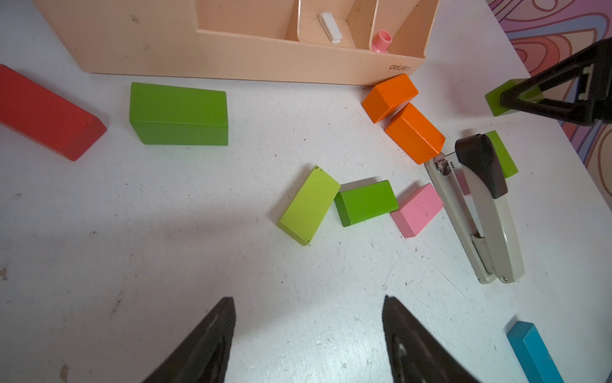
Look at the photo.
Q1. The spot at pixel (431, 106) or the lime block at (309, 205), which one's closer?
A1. the lime block at (309, 205)

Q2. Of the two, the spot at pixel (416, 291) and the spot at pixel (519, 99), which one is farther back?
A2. the spot at pixel (519, 99)

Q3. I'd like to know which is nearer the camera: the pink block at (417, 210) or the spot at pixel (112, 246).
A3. the spot at pixel (112, 246)

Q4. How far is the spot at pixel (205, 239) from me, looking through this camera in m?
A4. around 0.16 m

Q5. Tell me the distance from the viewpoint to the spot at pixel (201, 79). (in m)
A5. around 0.19 m

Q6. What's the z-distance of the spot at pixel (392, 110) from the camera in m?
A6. around 0.24 m

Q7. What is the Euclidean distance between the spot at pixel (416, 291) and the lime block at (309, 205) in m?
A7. around 0.13 m

